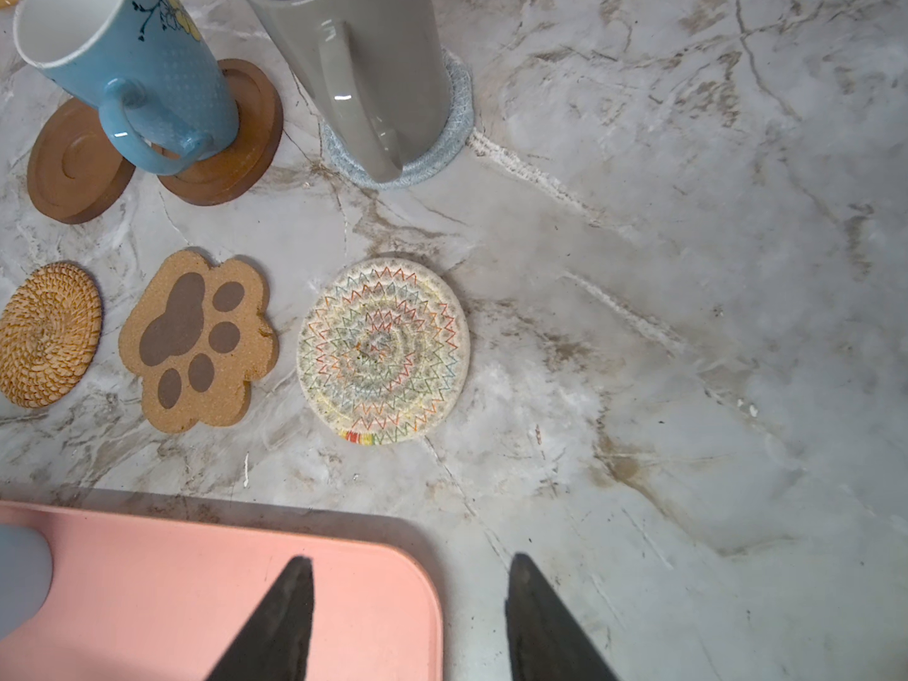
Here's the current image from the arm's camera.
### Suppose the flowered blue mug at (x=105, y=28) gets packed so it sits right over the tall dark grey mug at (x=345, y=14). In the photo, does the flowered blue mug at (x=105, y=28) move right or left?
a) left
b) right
b) right

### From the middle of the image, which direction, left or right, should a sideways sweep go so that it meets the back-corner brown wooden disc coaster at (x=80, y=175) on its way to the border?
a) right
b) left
b) left

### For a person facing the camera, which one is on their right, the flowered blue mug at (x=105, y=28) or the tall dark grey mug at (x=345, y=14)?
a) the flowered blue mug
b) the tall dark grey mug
a) the flowered blue mug

